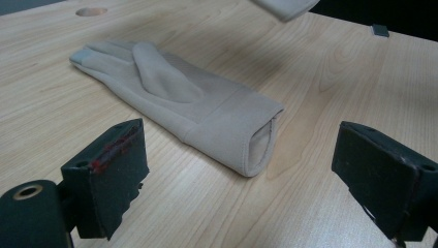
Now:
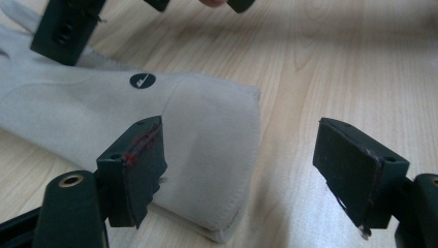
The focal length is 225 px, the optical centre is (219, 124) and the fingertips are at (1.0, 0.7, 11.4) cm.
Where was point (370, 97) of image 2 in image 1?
[376, 119]
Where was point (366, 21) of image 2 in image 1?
[383, 71]
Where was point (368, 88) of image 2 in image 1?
[376, 113]
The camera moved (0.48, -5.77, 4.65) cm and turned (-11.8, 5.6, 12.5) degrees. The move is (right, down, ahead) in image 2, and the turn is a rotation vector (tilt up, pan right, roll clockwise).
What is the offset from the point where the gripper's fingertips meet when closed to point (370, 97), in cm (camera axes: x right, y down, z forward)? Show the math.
Same point in image 1: (376, 119)
Lens distortion: small
Corrected for the turn = (376, 119) rotated by (11.8, -5.6, -12.5) degrees = (341, 42)
Parallax in y = 42 - 97 = -55 px
Pixels from centre = 42 - 124 = -82 px
Depth = (focal length · move down - pixels from centre · move ahead) / parallax = (225 · (-5.77) - (-82) · 4.65) / (-55) = (-1298.25 - (-381.3)) / (-55) = -916.95 / (-55) = 16.7 cm
Right of the camera = (x - centre x) · depth / focal length = (370 - 219) · 16.7 / 225 = 11.2 cm
Down from the camera = (y - centre y) · depth / focal length = (97 - 124) · 16.7 / 225 = -2.0 cm
From the fingertips = (right, down, depth) - fingertips = (11.2, -2.0, 16.7) - (1.0, 0.7, 11.4) = (10.2, -2.7, 5.3) cm
Between the fingers? no
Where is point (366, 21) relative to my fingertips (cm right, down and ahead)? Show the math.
Same point in image 1: (383, 71)
Lens distortion: small
Corrected for the turn = (383, 71) rotated by (11.8, -5.6, -12.5) degrees = (344, -10)
Parallax in y = -10 - 21 = -31 px
Pixels from centre = -10 - 124 = -134 px
Depth = (focal length · move down - pixels from centre · move ahead) / parallax = (225 · (-5.77) - (-134) · 4.65) / (-31) = (-1298.25 - (-623.1)) / (-31) = -675.15 / (-31) = 21.8 cm
Right of the camera ≈ 14.4 cm
Down from the camera ≈ -10.1 cm
From the fingertips = (right, down, depth) - fingertips = (14.4, -10.1, 21.8) - (1.0, 0.7, 11.4) = (13.4, -10.8, 10.4) cm
Between the fingers? no
